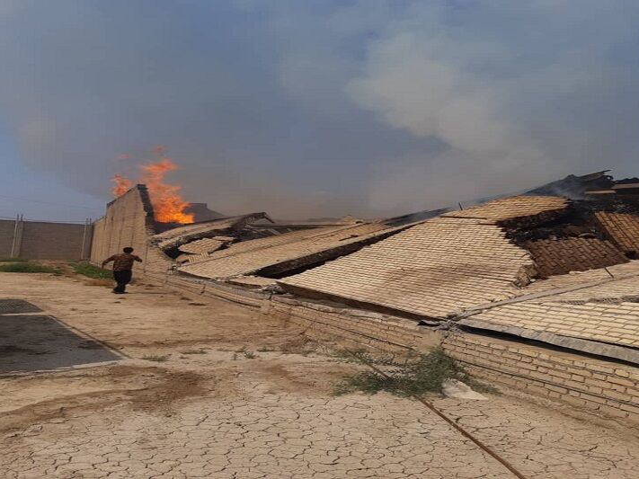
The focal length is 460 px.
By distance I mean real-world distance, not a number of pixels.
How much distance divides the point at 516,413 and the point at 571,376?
0.67 meters

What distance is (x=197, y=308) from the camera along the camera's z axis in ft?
37.0

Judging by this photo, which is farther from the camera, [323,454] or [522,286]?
[522,286]

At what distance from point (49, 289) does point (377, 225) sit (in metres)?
11.0

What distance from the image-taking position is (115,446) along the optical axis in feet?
10.9

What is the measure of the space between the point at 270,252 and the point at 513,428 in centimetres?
1150

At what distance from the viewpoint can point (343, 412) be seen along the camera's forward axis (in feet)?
13.8

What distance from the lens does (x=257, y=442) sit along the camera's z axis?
138 inches

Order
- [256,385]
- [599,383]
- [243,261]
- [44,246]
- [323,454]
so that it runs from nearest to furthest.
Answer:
[323,454]
[599,383]
[256,385]
[243,261]
[44,246]

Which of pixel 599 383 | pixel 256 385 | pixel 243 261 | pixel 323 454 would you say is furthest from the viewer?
pixel 243 261

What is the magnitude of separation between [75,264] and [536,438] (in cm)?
2817

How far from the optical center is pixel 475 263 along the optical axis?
8095 mm

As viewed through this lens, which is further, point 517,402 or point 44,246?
point 44,246

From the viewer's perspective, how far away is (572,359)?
14.7 ft

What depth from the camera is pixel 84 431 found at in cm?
355

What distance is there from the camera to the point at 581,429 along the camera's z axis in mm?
3971

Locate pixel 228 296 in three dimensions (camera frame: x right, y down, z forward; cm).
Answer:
(-225, 141, 1131)

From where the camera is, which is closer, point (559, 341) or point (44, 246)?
point (559, 341)

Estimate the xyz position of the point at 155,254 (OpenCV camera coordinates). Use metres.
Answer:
(-6.50, 0.61, 17.97)

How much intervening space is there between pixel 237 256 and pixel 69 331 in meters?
7.79

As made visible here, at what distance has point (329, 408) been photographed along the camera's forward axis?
4325mm

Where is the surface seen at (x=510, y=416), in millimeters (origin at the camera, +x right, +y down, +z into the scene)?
(1763, 1640, 4242)

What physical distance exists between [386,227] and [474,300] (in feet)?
32.3
